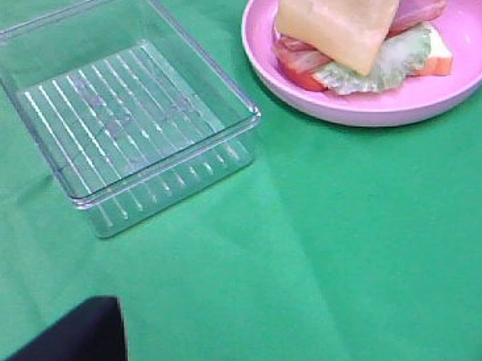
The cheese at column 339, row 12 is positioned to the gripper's right.
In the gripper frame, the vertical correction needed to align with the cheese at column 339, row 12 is 1.0cm up.
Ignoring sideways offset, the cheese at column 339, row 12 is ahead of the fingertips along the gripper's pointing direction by 38.4cm.
